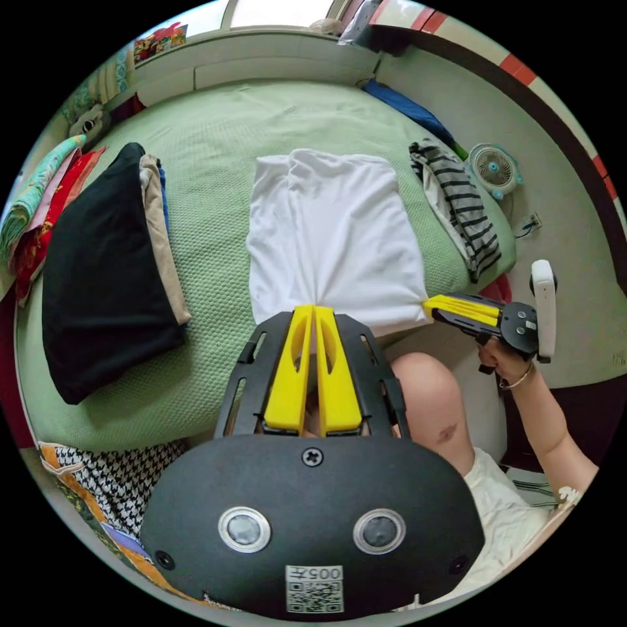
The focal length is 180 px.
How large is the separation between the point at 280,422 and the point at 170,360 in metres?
0.215

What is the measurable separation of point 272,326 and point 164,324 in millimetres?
156

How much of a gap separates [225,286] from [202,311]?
44 millimetres

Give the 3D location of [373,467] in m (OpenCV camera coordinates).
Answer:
(0.018, 0.046, 0.043)

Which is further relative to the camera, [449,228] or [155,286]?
[449,228]

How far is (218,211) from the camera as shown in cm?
22.4

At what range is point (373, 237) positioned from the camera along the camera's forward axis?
25.0 cm

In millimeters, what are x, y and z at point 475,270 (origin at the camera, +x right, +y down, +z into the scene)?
(344, -103, 297)

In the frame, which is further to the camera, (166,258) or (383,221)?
(383,221)

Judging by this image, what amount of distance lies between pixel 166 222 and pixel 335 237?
24.2 centimetres

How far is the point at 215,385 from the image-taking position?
0.203 metres

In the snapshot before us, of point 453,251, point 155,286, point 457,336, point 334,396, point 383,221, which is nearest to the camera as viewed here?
point 334,396

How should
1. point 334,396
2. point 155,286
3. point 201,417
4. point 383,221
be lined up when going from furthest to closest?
point 383,221 > point 201,417 > point 155,286 > point 334,396

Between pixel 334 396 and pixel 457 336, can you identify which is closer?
pixel 334 396

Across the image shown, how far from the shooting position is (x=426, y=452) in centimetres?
4.5

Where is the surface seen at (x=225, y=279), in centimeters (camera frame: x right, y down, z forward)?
(-11.9, -5.0, 21.8)

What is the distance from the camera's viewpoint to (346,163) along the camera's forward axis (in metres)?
0.259

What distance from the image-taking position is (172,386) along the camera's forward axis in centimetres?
18.3

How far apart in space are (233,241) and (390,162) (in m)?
0.382

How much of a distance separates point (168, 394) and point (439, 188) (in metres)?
0.611

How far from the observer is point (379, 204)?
26.0 centimetres

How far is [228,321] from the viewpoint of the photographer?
8.48 inches

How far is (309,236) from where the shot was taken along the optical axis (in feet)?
0.763
